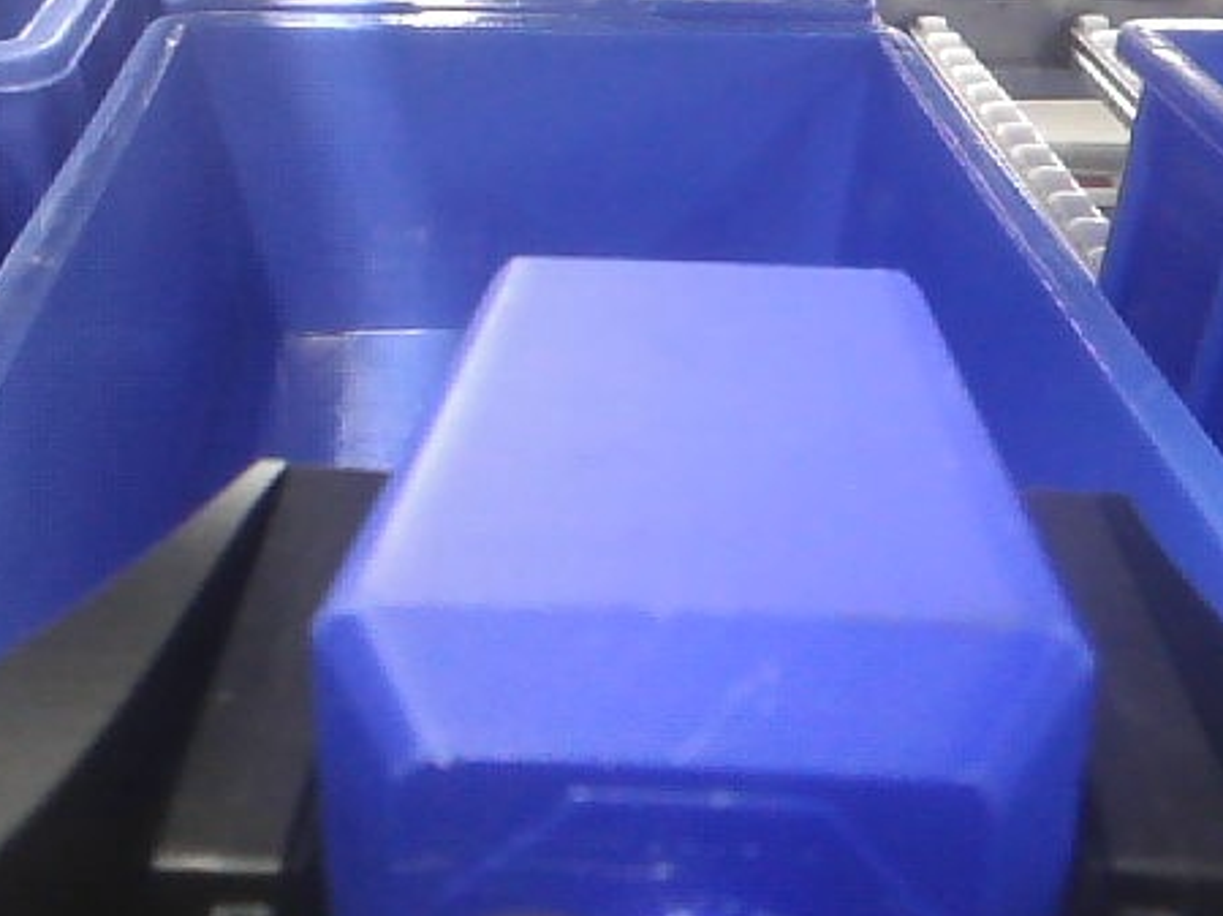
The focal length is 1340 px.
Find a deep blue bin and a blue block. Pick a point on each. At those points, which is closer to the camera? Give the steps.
Deep blue bin: at (604, 188), depth ≈ 66.1 cm
Blue block: at (697, 558), depth ≈ 7.7 cm
Comparison: 7.7 < 66.1
Closer to the camera: blue block
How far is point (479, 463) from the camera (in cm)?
8.9
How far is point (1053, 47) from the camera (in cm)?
109.7
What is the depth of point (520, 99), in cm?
63.6
